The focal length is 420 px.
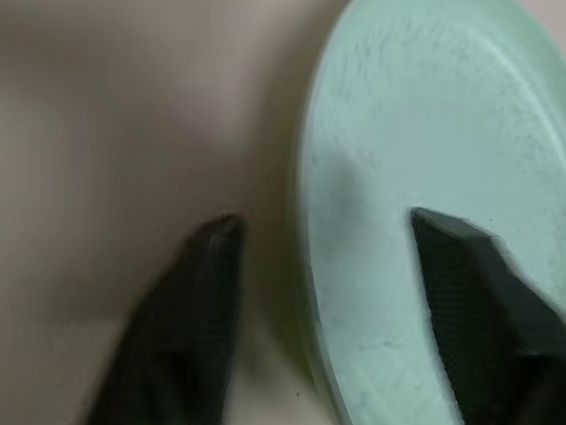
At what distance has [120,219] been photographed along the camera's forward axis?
0.092m

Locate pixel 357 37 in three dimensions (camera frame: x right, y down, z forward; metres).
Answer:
(0.025, -0.059, 0.139)

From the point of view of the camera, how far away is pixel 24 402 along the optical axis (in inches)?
3.04

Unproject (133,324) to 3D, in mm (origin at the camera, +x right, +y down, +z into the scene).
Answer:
(-23, 18, 65)

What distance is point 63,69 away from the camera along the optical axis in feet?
0.299

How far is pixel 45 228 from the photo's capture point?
3.31 inches

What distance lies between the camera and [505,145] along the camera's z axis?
189 mm

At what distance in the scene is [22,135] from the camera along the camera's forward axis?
0.085 metres

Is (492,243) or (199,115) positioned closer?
(492,243)

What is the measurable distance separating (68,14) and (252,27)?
50 millimetres

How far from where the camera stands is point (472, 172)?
6.89 inches

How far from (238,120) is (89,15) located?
43mm

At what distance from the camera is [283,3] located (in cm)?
13.3

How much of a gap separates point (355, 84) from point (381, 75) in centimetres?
1.4

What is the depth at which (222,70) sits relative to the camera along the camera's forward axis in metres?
0.113

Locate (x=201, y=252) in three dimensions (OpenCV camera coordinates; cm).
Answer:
(-1.5, 0.7, 7.8)

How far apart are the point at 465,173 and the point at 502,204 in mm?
27

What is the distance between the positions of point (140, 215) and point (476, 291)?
71 mm

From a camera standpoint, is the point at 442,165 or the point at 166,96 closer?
the point at 166,96

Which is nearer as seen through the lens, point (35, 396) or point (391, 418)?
point (35, 396)

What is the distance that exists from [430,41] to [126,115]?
123 mm

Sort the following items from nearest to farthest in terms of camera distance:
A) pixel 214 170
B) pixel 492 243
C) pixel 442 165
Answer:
pixel 492 243, pixel 214 170, pixel 442 165

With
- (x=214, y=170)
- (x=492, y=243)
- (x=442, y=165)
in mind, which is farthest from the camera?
(x=442, y=165)
